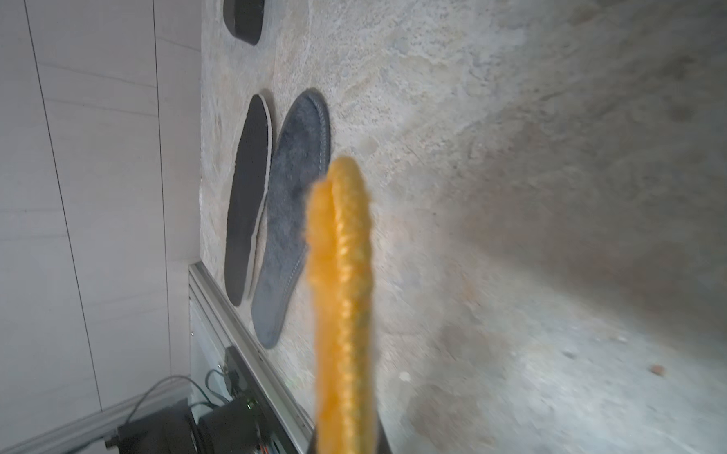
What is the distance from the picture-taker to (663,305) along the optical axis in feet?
0.34

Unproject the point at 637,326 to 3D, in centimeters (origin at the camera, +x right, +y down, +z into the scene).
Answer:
(10.2, 3.5, 10.8)

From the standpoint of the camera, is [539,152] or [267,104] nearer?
[539,152]

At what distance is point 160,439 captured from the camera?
10.37 inches

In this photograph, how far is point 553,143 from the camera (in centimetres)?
12.2

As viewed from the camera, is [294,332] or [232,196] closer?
[294,332]

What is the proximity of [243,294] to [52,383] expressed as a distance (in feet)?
1.49

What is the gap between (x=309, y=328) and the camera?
263 millimetres

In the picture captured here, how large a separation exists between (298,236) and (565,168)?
198mm

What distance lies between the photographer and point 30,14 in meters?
0.31

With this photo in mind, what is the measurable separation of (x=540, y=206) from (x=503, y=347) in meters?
0.07

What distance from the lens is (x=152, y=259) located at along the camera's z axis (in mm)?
490

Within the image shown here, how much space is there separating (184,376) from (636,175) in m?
0.83

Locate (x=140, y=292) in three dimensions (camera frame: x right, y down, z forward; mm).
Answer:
(-431, 118, 495)

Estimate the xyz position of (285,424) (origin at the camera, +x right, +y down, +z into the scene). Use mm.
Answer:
(-92, 216, 307)

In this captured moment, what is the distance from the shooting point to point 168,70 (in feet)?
1.36

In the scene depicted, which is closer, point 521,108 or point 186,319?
point 521,108

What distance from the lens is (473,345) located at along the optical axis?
15.2cm

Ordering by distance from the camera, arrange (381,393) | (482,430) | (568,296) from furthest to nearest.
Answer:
(381,393) → (482,430) → (568,296)

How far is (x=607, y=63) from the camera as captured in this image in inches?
4.30

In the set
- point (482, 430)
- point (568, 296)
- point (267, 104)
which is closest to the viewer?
point (568, 296)

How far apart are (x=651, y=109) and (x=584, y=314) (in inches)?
2.90

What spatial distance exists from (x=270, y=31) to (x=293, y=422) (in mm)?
386
